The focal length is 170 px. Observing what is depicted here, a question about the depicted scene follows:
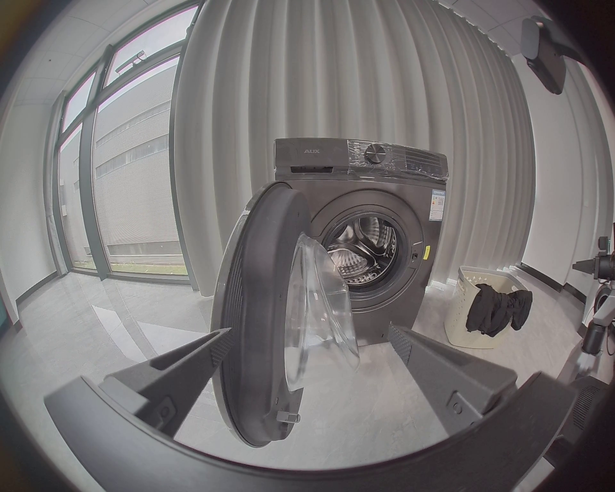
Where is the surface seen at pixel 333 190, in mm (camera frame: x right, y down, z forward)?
(79, -164, 474)

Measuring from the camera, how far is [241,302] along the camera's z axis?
0.413ft

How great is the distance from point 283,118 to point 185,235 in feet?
2.90

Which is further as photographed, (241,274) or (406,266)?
(406,266)

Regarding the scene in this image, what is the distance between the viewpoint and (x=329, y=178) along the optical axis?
0.46 m

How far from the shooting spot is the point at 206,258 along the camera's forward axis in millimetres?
991

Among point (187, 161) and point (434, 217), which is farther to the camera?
point (187, 161)

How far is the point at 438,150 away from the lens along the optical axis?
0.82 meters

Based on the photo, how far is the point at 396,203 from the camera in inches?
19.20

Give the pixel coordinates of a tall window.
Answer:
(127, 160)

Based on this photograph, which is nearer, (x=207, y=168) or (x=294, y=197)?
(x=294, y=197)

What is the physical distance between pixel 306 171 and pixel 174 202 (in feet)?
3.29

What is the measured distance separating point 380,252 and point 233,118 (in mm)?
1050

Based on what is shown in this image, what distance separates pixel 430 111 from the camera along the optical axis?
707 mm

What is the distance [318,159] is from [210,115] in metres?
0.75

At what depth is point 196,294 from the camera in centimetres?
110.7

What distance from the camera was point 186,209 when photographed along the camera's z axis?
0.86 m

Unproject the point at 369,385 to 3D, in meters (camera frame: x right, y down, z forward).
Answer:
(0.248, 0.551, 0.514)
